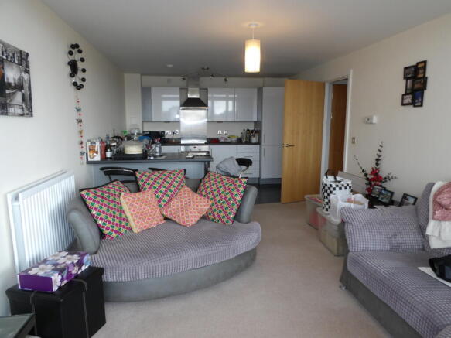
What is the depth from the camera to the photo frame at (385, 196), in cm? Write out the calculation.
Opposite edges: (388, 190), (383, 203)
True span across the line of sight ≈ 17.0 cm
Apparent span = √((388 - 383)² + (203 - 190)²) = 14 px
Focal length ≈ 310 px
Distance = focal length × true span / apparent span = 310 × 17.0 / 14 = 376.4 cm
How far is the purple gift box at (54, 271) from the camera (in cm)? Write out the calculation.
Opposite edges: (23, 290), (88, 253)
True span across the line of sight ≈ 48.4 cm
Apparent span = √((88 - 23)² + (290 - 253)²) = 75 px
Distance = focal length × true span / apparent span = 310 × 48.4 / 75 = 200.1 cm
